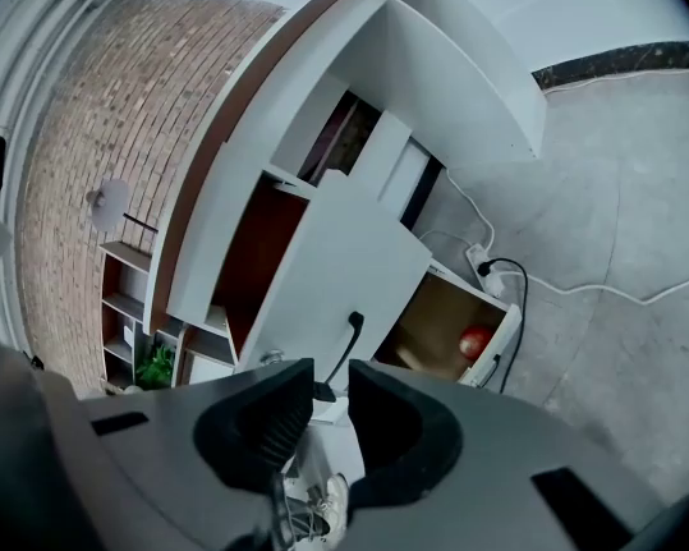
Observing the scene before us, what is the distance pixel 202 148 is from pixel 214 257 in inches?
6.64

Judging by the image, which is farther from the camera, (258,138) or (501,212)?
(501,212)

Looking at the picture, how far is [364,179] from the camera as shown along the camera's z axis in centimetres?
70.4

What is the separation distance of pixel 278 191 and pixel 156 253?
0.238 m

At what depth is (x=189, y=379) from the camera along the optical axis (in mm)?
459

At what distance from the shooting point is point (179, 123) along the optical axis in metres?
0.508

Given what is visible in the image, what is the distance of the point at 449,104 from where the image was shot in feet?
1.467

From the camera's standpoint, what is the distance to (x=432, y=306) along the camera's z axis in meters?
0.511

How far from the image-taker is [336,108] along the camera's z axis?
0.679 metres

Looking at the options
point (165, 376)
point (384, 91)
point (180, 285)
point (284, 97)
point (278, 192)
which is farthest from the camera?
point (165, 376)

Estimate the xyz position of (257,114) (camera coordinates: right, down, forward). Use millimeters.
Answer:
(-135, -257, 230)

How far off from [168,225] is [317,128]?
64.2 cm

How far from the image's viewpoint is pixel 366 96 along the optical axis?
23.10 inches

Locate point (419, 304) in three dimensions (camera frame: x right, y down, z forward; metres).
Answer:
(0.217, 0.086, 0.542)

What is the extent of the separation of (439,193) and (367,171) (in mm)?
403

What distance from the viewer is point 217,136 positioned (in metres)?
0.199

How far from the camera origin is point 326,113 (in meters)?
0.581

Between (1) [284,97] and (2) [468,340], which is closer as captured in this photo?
(1) [284,97]

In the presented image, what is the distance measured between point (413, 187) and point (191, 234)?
36.51 inches

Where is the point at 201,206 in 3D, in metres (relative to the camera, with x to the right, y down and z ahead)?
(-0.223, -0.106, 0.243)

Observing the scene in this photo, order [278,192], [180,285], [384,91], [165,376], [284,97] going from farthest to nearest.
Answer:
[165,376]
[384,91]
[278,192]
[180,285]
[284,97]

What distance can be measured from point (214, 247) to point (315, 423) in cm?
78.5
